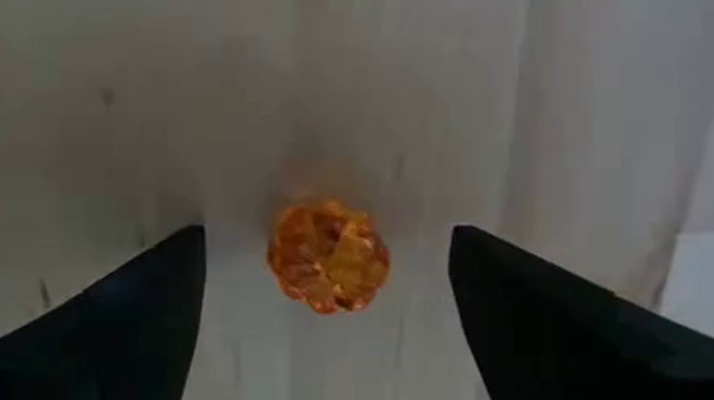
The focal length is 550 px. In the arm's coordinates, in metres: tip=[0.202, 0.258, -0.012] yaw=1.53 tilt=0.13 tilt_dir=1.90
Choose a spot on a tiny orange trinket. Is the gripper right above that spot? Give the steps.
Tiny orange trinket: pixel (327, 255)
Spot straight below the gripper: (333, 243)
Offset right in the picture ≈ -0.003 m
Offset up in the picture ≈ 0.002 m
Picture right, in the arm's axes = (cos(yaw), sin(yaw)) = (cos(1.53), sin(1.53)) = (0.041, 0.999)
Picture up, in the arm's axes = (-sin(yaw), cos(yaw)) = (-0.999, 0.041)
Move = offset right · picture right + offset up · picture up = -0.003 · (0.041, 0.999) + 0.002 · (-0.999, 0.041) = (-0.002, -0.003) m
Goal = tip + move = (0.202, 0.258) + (-0.002, -0.003) = (0.200, 0.255) m
Length of the move = √((-0.002)² + (-0.003)²) = 0.004 m
Lined up (within 0.02 m)? 0.004 < 0.02, so yes
